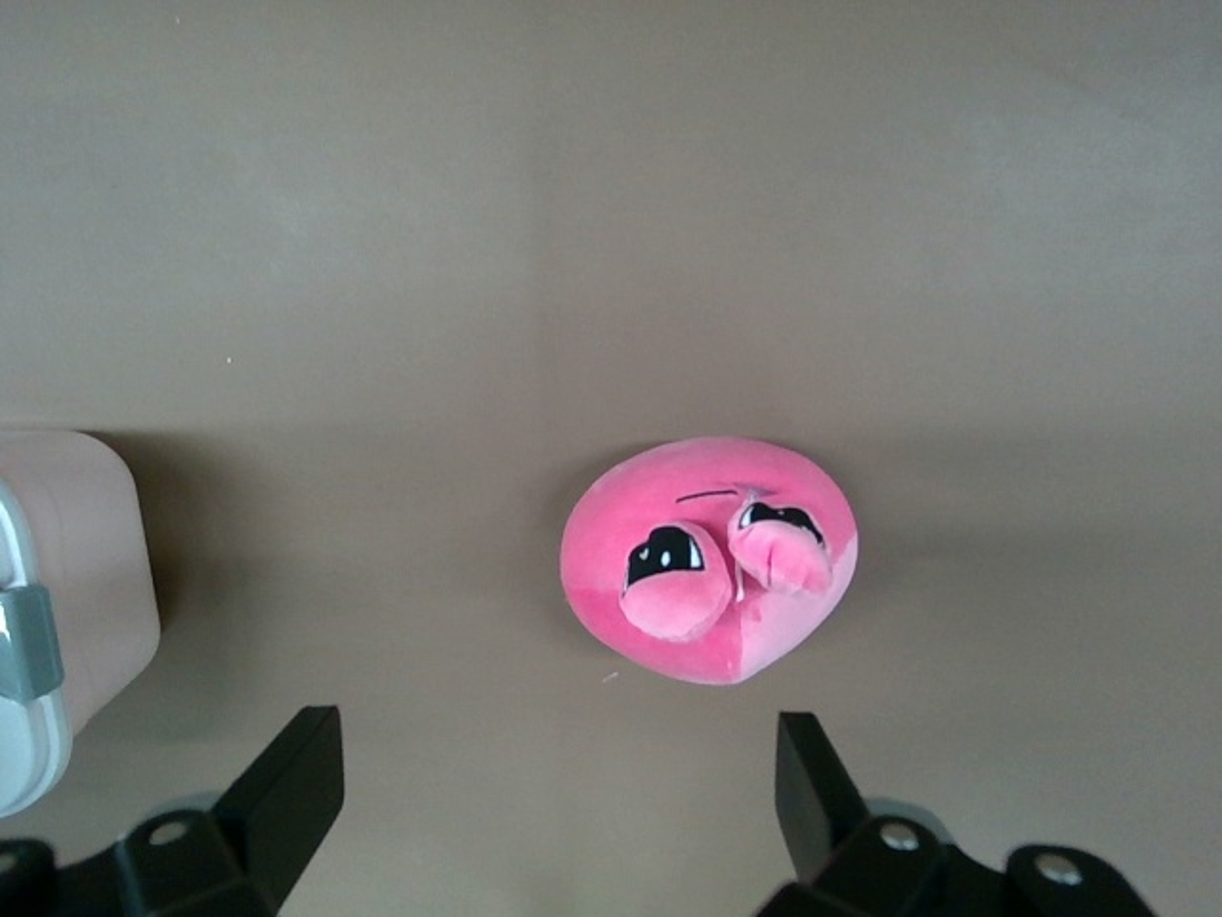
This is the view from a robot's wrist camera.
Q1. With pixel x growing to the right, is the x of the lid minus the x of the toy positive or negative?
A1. negative

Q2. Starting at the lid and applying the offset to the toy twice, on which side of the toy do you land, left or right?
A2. right

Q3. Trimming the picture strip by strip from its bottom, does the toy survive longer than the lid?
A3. yes

